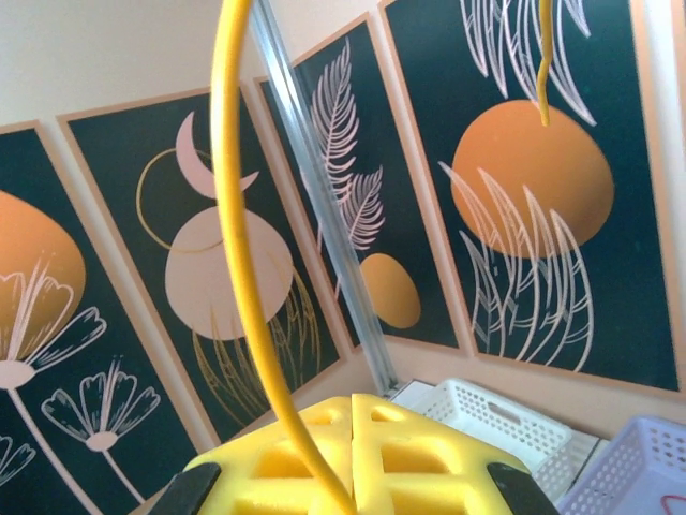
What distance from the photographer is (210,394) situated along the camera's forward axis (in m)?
0.778

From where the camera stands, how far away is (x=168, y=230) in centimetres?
72.9

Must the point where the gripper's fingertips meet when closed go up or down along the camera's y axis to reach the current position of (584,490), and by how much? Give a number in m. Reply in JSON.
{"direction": "down", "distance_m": 0.248}

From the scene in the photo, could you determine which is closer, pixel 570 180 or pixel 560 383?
pixel 570 180

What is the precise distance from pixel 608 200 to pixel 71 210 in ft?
2.463

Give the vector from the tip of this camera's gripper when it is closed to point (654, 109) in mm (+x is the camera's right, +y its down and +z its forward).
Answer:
(334, -198, 358)

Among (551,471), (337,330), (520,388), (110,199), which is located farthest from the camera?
(337,330)

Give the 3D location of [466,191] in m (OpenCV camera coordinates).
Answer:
(0.196, -0.111, 0.666)

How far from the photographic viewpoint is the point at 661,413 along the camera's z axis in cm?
58.2

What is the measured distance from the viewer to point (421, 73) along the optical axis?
0.636 meters

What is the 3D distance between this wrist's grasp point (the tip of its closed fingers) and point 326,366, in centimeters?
87.1

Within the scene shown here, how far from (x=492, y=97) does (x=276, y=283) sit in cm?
52.2

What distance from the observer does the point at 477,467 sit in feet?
0.203

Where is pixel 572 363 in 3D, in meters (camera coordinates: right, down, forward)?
(0.358, 0.157, 0.653)

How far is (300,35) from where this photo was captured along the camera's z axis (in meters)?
0.788

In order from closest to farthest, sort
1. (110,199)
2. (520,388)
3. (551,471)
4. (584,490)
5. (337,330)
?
1. (584,490)
2. (551,471)
3. (110,199)
4. (520,388)
5. (337,330)

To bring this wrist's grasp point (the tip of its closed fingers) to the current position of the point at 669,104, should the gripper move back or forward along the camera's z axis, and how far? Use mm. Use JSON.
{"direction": "forward", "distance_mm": 347}

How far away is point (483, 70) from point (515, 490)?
2.002 feet

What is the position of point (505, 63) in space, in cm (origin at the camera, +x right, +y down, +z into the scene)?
(21.0, -25.6, 54.3)

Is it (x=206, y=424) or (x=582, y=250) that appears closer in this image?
(x=582, y=250)

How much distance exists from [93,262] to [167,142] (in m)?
0.235

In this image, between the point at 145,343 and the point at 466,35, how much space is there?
2.230 feet

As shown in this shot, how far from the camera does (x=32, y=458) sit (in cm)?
61.1

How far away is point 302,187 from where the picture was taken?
2.949 ft

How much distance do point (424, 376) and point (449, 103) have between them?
22.99 inches

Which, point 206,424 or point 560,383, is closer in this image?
point 560,383

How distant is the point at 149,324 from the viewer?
71.1 cm
